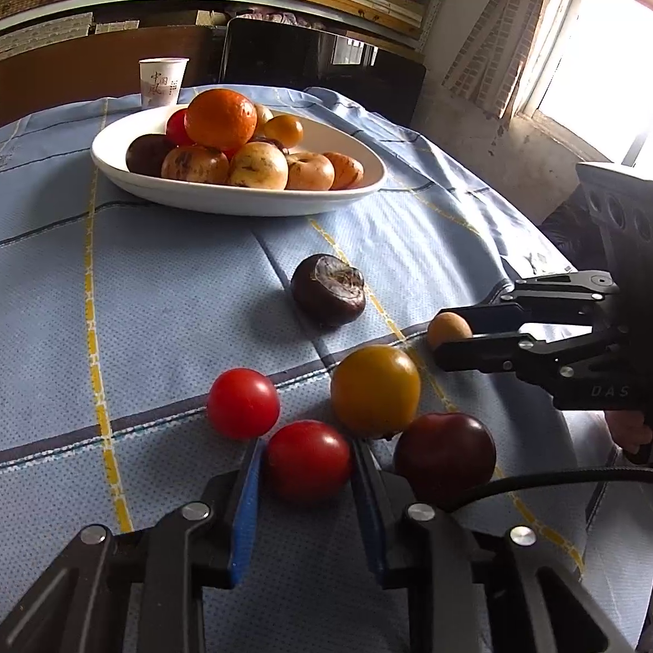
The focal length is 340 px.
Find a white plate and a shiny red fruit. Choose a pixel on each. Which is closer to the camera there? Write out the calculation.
White plate: at (319, 137), depth ≈ 31.6 cm
Shiny red fruit: at (242, 400), depth ≈ 11.6 cm
Comparison: 11.6 < 31.6
Answer: shiny red fruit
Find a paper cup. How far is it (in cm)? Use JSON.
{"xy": [165, 92], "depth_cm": 33.5}
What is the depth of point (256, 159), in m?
0.175
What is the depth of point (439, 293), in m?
0.227
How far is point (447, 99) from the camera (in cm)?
116.9
